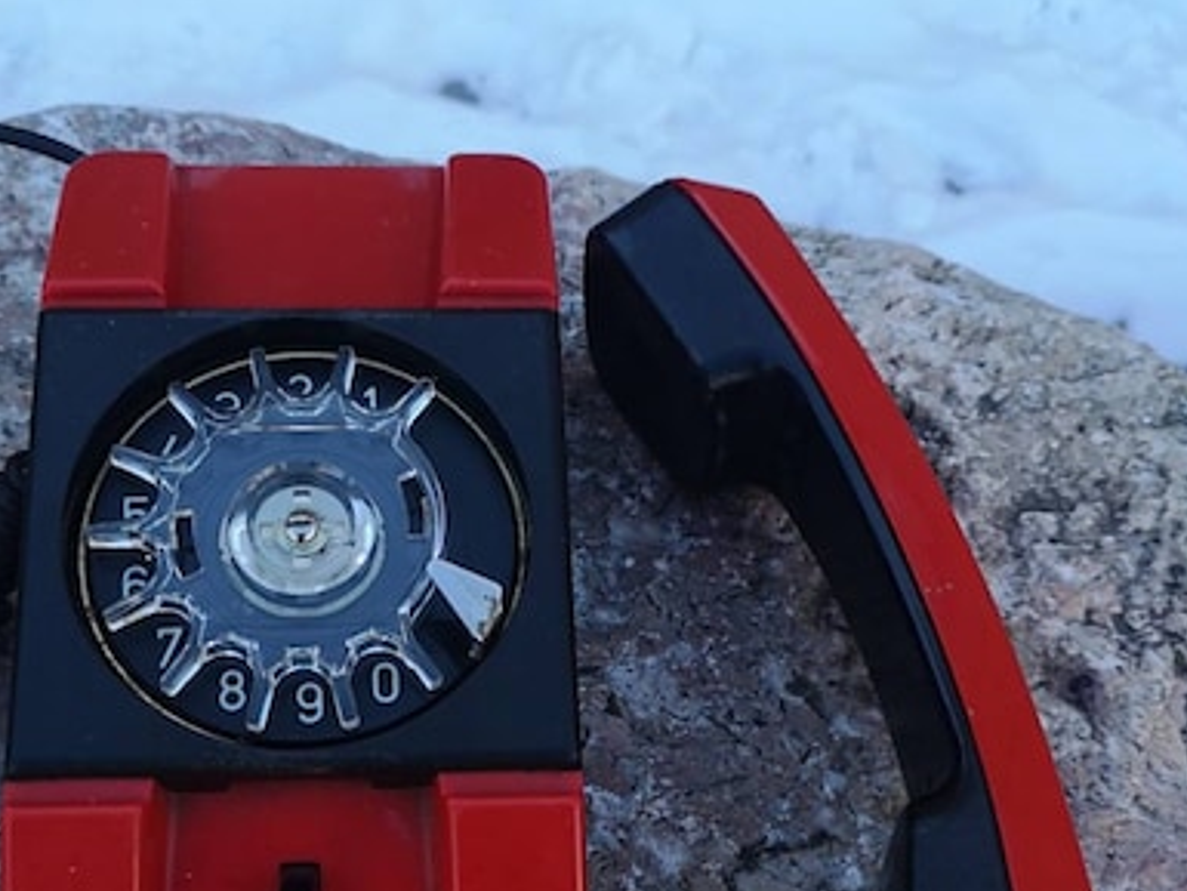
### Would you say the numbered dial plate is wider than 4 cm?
Yes.

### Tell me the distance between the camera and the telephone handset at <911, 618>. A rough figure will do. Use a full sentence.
Seen from the camera, the telephone handset at <911, 618> lies at a depth of 79 cm.

